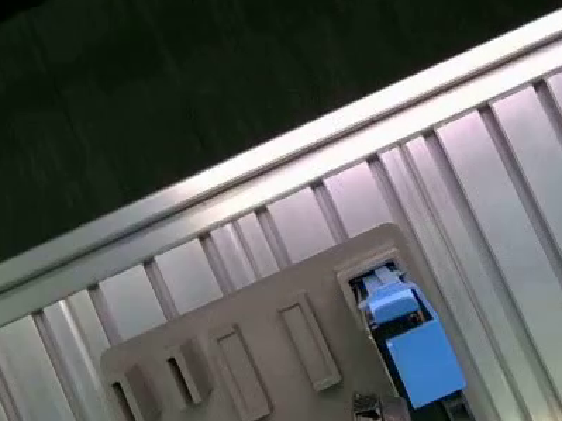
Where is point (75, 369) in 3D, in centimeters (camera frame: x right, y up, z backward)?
(-13.0, -10.1, -37.6)

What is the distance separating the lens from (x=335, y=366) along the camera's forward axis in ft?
1.11

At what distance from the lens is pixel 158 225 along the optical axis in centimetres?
37.7

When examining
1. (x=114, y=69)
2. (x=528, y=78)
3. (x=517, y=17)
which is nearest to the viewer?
(x=528, y=78)

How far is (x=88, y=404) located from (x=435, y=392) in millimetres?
258

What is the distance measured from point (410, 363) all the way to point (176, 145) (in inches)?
41.23

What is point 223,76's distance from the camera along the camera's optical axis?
46.61 inches

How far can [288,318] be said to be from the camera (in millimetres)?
344

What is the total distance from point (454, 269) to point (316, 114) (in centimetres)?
84.4

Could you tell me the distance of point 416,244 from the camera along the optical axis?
0.35 meters

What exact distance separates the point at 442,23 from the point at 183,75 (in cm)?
56.0

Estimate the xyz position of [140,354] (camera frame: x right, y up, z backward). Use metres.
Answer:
(-0.086, -0.089, -0.361)

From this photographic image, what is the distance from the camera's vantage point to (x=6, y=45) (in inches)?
48.80

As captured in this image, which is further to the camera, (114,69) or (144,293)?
(114,69)

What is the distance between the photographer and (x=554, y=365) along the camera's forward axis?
0.34 meters

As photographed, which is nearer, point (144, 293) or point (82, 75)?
point (144, 293)

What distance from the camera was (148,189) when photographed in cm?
120.0
